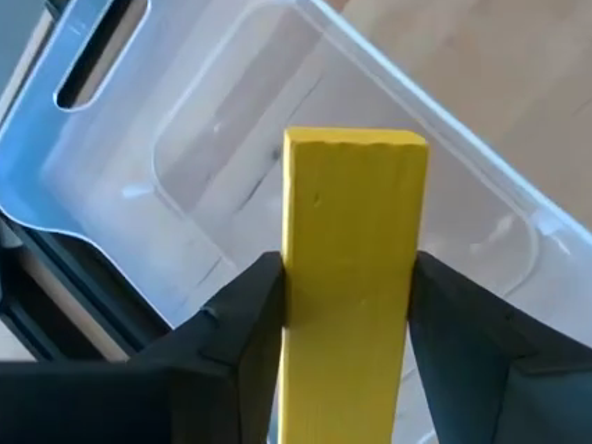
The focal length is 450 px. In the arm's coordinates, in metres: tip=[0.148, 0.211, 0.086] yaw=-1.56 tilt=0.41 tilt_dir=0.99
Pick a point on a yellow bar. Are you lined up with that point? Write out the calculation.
Yellow bar: at (348, 277)
Spot straight below the gripper: (347, 276)
Gap right in the picture ~ 0.004 m
Gap up in the picture ~ 0.003 m
Picture right, in the arm's axes = (cos(yaw), sin(yaw)) = (cos(-1.56), sin(-1.56)) = (0.011, -1.000)
Picture up, in the arm's axes = (-sin(yaw), cos(yaw)) = (1.000, 0.011)
Move = gap right * picture right + gap up * picture up = 0.004 * (0.011, -1.000) + 0.003 * (1.000, 0.011) = (0.003, -0.004) m
New position = tip + move = (0.148, 0.211) + (0.003, -0.004) = (0.151, 0.207) m
Distance to move = sqrt(0.003**2 + (-0.004)**2) = 0.005 m
Lined up (within 0.02 m)? 0.005 < 0.02, so yes
